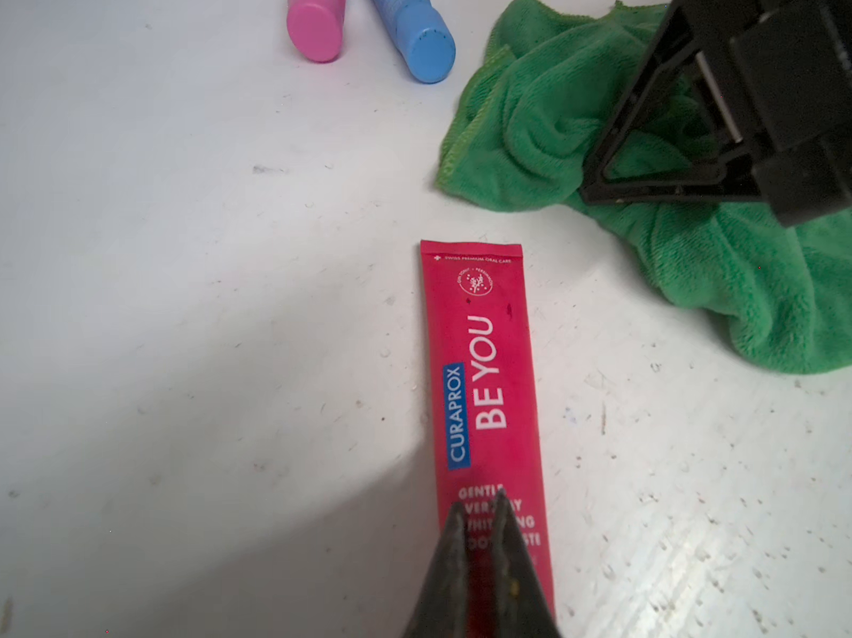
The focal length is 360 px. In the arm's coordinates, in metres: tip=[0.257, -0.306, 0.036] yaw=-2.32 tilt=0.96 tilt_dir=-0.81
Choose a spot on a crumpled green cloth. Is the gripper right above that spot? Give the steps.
Crumpled green cloth: at (771, 286)
Where the gripper would land: (477, 515)
Gap right in the image ≈ 0.112 m
Gap up in the image ≈ 0.071 m
Image right, in the arm's axes = (cos(yaw), sin(yaw)) = (cos(-2.32), sin(-2.32)) = (-0.681, -0.732)
Image up, in the arm's axes = (-sin(yaw), cos(yaw)) = (0.732, -0.681)
Move = gap right * image right + gap up * image up = 0.112 * (-0.681, -0.732) + 0.071 * (0.732, -0.681) = (-0.024, -0.130) m
Goal = tip + move = (0.257, -0.306) + (-0.024, -0.130) = (0.233, -0.436) m
Distance to move = sqrt((-0.024)^2 + (-0.130)^2) = 0.132 m
Lined up (within 0.02 m)? 0.132 >= 0.02, so no
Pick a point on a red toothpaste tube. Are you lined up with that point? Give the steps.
Red toothpaste tube: at (482, 375)
Where the gripper would land: (477, 515)
Gap right in the image ≈ 0.003 m
Gap up in the image ≈ 0.040 m
Image right, in the arm's axes = (cos(yaw), sin(yaw)) = (cos(-2.32), sin(-2.32)) = (-0.681, -0.732)
Image up, in the arm's axes = (-sin(yaw), cos(yaw)) = (0.732, -0.681)
Move = gap right * image right + gap up * image up = 0.003 * (-0.681, -0.732) + 0.040 * (0.732, -0.681) = (0.027, -0.029) m
Goal = tip + move = (0.257, -0.306) + (0.027, -0.029) = (0.284, -0.335) m
Distance to move = sqrt(0.027^2 + (-0.029)^2) = 0.040 m
Lined up (within 0.02 m)? 0.040 >= 0.02, so no
